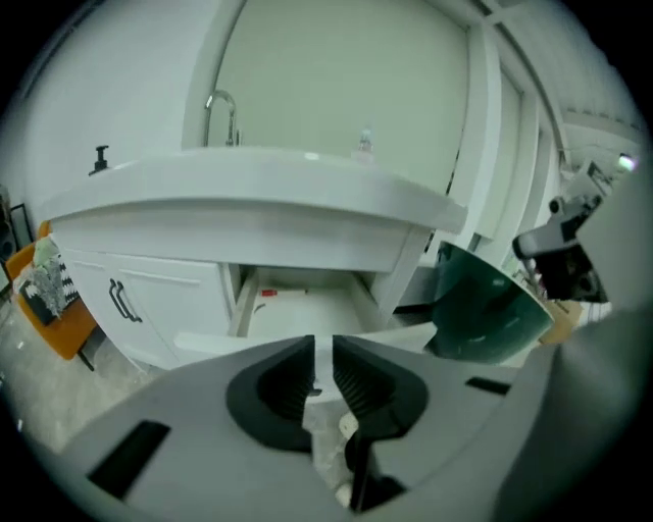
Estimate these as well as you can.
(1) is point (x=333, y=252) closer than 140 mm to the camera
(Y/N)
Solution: N
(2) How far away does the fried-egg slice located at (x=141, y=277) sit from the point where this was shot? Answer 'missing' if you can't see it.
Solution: missing
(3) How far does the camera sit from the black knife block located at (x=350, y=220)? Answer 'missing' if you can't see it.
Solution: missing
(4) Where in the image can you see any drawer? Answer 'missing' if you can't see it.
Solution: (x=305, y=303)
